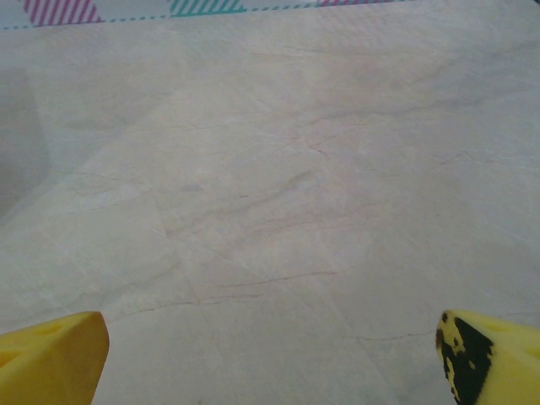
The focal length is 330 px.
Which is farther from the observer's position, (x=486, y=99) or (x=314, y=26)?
(x=314, y=26)

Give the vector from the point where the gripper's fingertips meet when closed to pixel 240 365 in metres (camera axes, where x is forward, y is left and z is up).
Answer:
(0.048, 0.013, -0.034)

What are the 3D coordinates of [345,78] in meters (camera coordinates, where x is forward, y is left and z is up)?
(0.270, -0.065, 0.102)

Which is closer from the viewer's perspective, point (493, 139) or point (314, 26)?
point (493, 139)

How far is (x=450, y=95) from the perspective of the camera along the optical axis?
0.809 feet

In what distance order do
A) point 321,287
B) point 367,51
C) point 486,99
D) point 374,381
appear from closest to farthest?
point 374,381, point 321,287, point 486,99, point 367,51

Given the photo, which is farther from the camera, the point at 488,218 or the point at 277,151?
the point at 277,151

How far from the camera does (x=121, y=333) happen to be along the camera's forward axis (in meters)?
0.154

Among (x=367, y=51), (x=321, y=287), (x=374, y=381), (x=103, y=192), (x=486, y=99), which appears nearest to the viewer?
(x=374, y=381)

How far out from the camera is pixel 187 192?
0.205m

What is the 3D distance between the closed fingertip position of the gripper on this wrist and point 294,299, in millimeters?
66

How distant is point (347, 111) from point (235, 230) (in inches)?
4.99

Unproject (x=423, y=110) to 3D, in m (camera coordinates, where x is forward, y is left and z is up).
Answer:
(0.238, -0.114, 0.068)

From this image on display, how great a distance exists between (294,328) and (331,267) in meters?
0.036

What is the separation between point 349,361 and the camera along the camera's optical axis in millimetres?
139

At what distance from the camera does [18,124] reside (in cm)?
26.5

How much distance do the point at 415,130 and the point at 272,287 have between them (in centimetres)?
14.8

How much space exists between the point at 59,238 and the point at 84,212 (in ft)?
0.067

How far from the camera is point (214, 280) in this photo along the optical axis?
16.7 cm

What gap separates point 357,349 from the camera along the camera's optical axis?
141mm

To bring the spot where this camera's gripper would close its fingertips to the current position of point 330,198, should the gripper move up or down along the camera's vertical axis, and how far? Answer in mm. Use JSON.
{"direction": "up", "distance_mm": 38}

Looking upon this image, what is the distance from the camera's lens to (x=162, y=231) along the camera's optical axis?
0.188 m

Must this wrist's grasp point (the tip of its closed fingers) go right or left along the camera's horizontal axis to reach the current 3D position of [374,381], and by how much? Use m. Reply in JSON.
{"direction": "right", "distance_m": 0.042}

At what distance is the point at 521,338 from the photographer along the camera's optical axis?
0.236 ft

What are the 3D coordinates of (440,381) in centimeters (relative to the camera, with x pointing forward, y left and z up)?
(13.1, -7.0, -7.1)

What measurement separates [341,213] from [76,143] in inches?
7.81

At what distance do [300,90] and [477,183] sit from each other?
0.469ft
